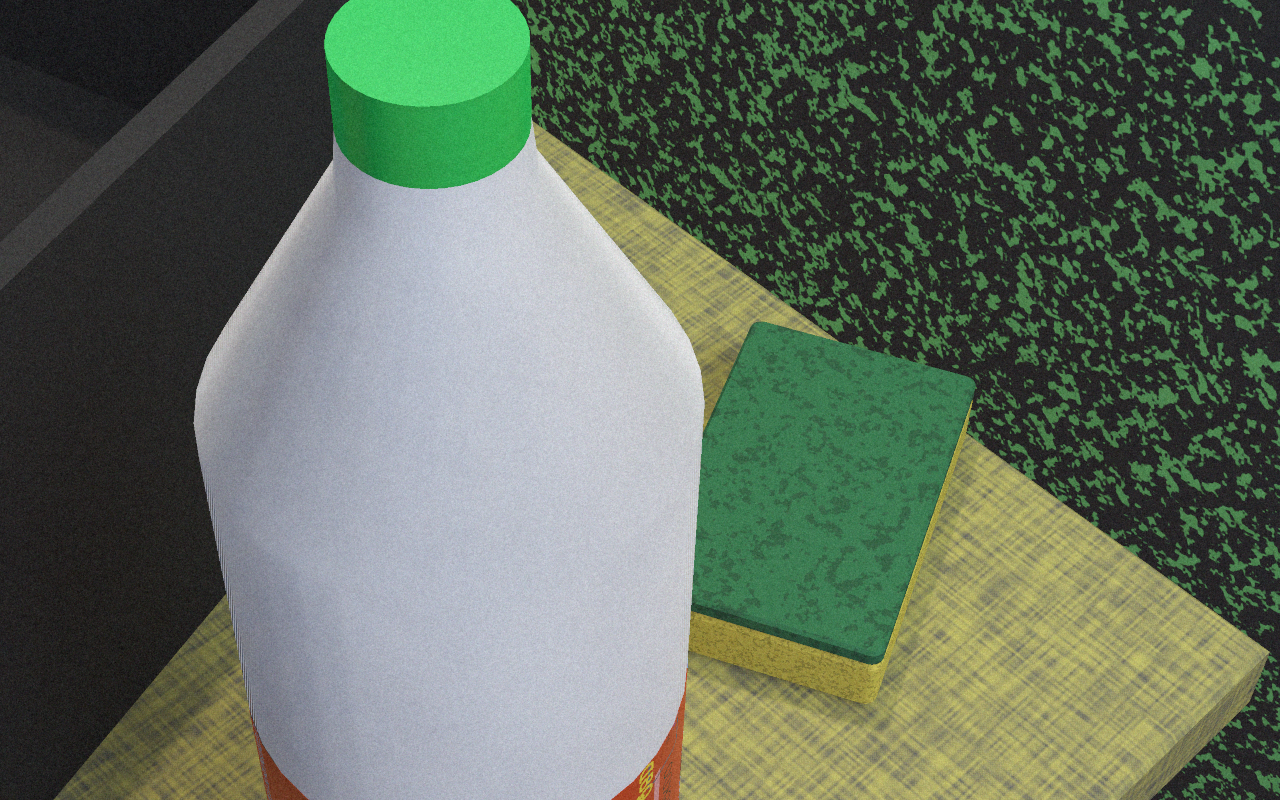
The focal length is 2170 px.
What's the camera depth reading for the sponge located at 819,506 in cm?
62.7 centimetres
What's the camera depth reading for pixel 843,411 in cm?
65.2 centimetres
What's the depth to pixel 619,524 in cm?
35.5 centimetres
Please tell me the depth of pixel 549,217 as seen from the camera. Give it in cm.
33.8 centimetres
